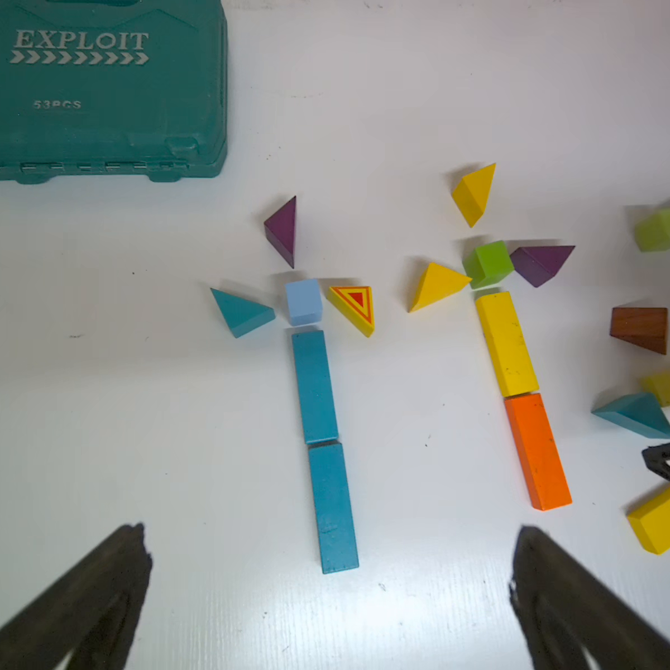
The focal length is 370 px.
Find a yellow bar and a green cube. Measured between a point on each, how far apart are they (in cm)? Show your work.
Yellow bar: pixel (505, 350), depth ≈ 34.4 cm
Green cube: pixel (488, 263), depth ≈ 34.5 cm
Difference in the image plane ≈ 7.6 cm
Depth difference = 34.5 − 34.4 = 0.1 cm
Distance = √(difference in the image plane² + depth difference²) = √(7.6² + 0.1²) = 7.6 cm
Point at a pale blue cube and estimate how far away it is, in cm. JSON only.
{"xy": [304, 302], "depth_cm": 32.4}
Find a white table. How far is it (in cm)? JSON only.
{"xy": [56, 406], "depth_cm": 31.8}
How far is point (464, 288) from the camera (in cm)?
36.9
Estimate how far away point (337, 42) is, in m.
0.432
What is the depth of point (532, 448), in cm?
32.4
